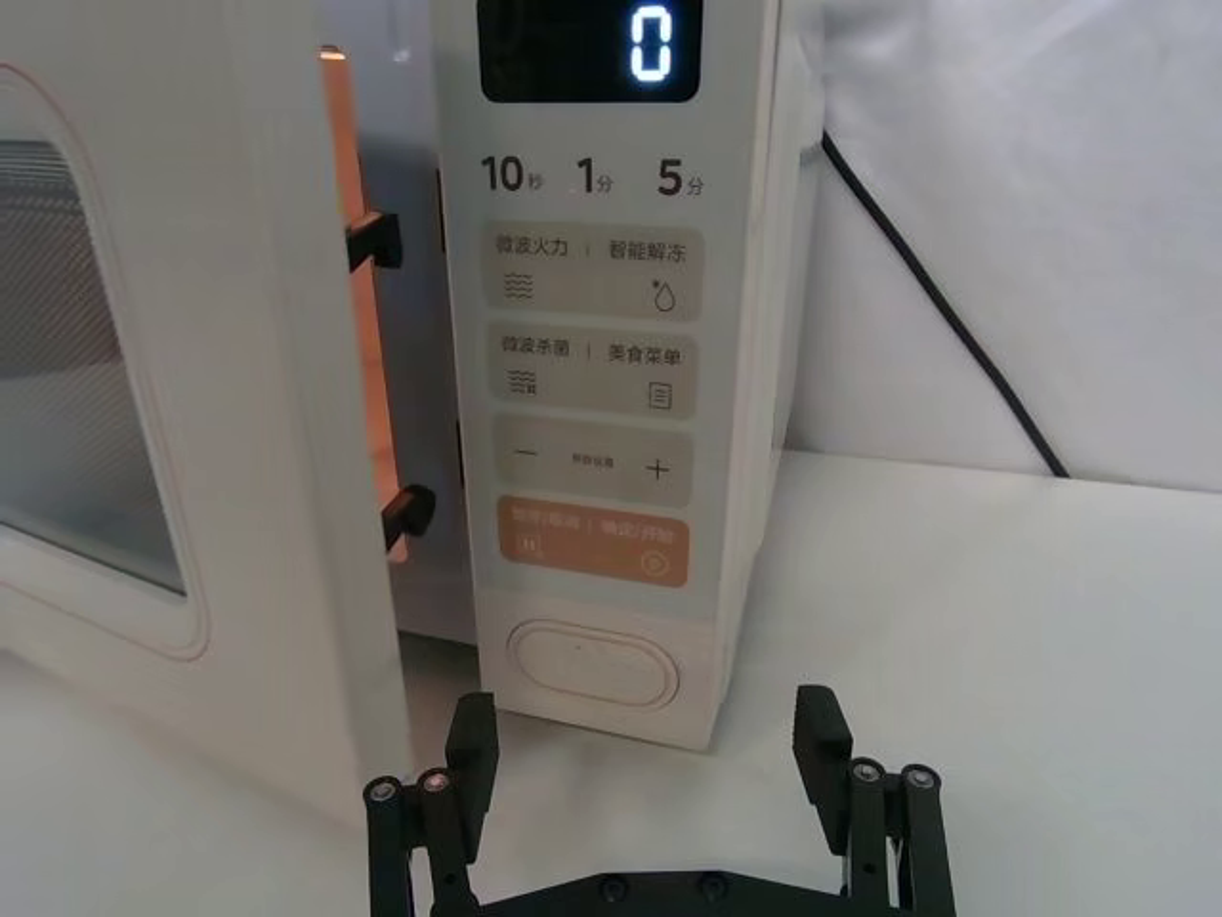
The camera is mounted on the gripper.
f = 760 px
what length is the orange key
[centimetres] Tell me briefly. I'd say 5.9cm.
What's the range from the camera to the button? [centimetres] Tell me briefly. I'd estimate 24.7cm.
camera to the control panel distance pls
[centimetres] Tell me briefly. Around 20.1cm.
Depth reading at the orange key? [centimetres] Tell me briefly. Maybe 22.5cm.
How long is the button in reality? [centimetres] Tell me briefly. It measures roughly 5.8cm.
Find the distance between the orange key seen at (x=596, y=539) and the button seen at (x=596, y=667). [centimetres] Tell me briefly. I get 5.0cm.
